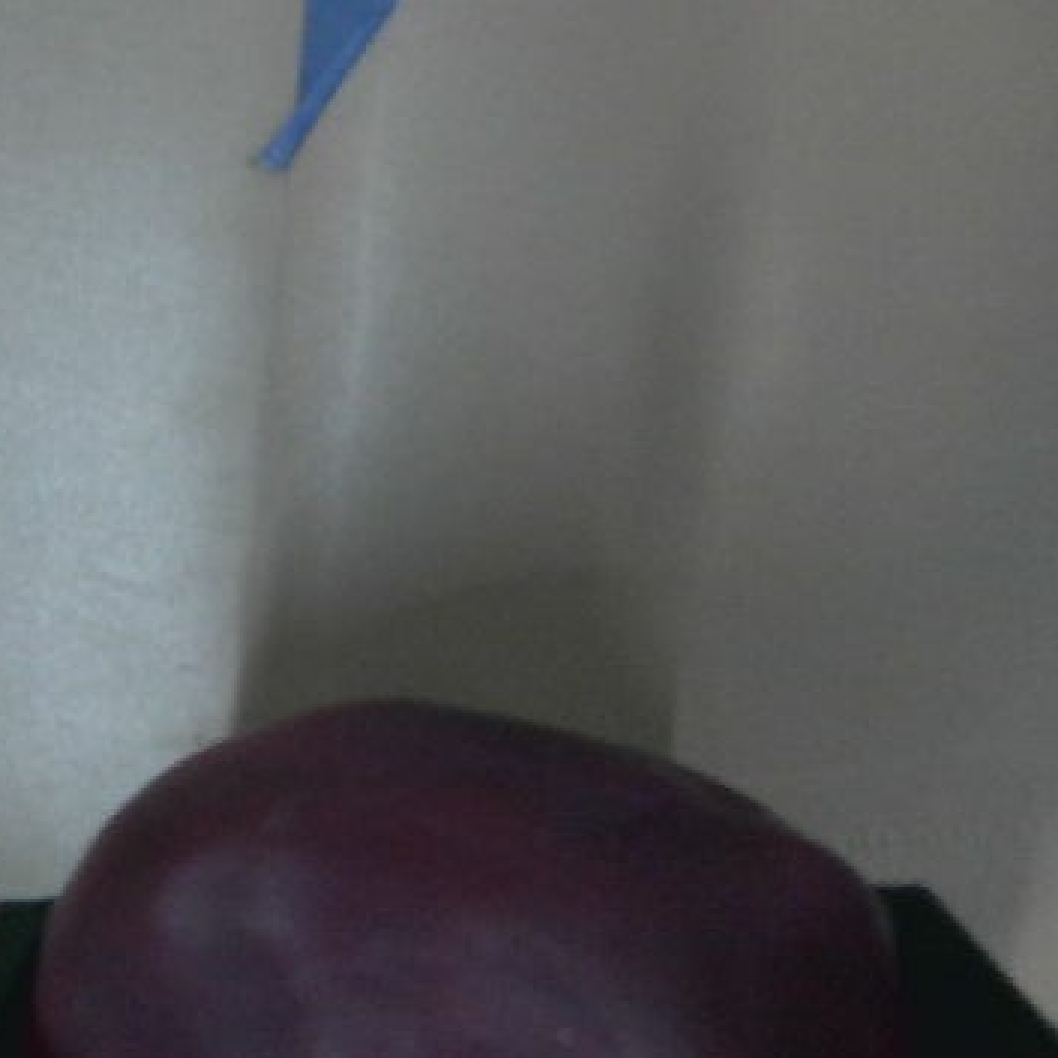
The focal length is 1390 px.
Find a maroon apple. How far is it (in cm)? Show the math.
Pixel: (379, 924)
Opposite edges: (52, 924), (885, 924)
Span in the image = 885 - 52 = 833 px
True span ~ 8.0 cm
Depth = focal length * true span / span in the image = 1390 * 8.0 / 833 = 13.3 cm
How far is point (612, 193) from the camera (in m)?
0.152
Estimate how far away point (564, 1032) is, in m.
0.120
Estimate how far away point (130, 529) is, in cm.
16.9
